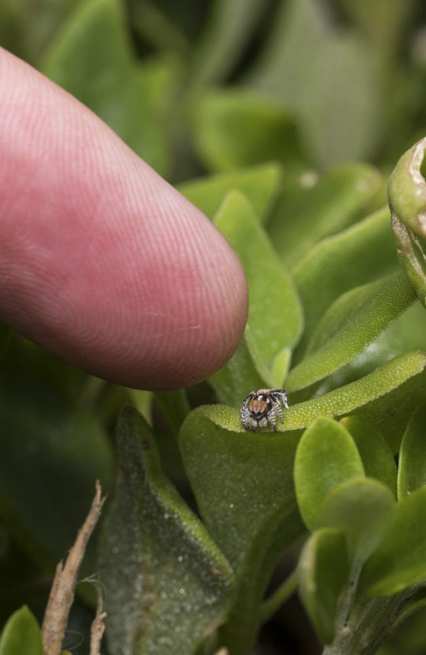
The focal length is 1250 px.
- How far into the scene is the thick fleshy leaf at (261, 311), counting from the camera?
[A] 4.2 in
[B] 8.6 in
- [A]
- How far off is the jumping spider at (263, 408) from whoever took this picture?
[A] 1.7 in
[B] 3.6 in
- [B]
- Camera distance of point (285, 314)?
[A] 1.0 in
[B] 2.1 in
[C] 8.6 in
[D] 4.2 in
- [D]
